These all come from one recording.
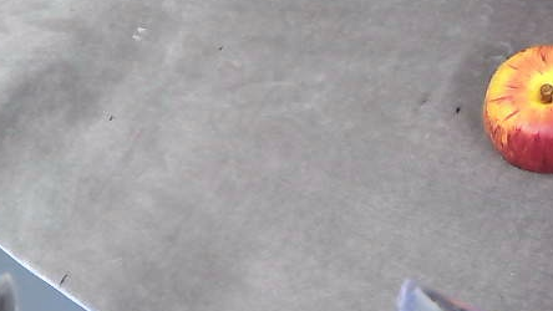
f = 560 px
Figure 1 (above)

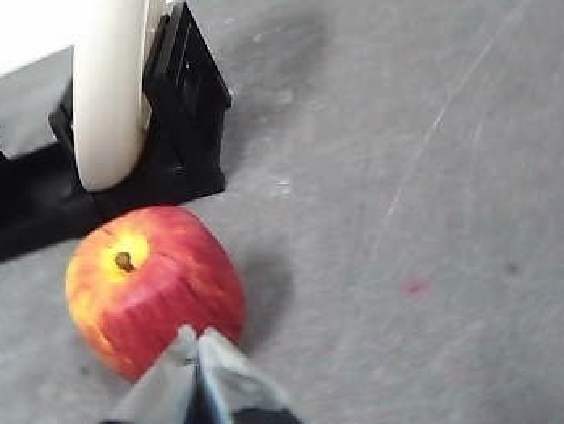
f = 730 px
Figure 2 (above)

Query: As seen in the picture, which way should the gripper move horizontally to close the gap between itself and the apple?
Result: left
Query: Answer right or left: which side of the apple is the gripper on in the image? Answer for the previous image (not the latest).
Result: left
